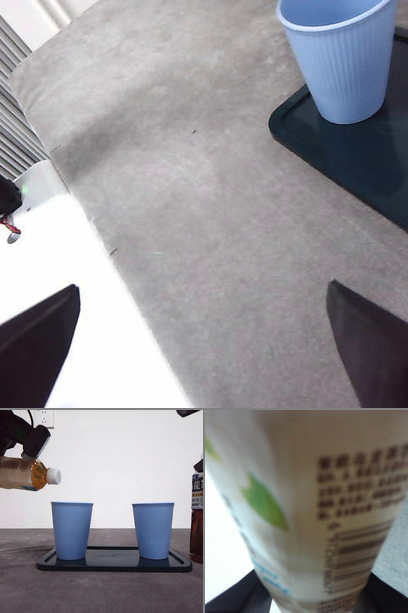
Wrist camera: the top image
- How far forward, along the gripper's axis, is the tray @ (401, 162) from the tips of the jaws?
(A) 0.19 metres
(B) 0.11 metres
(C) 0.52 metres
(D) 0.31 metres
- A
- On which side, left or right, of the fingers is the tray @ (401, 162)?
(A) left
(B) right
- B
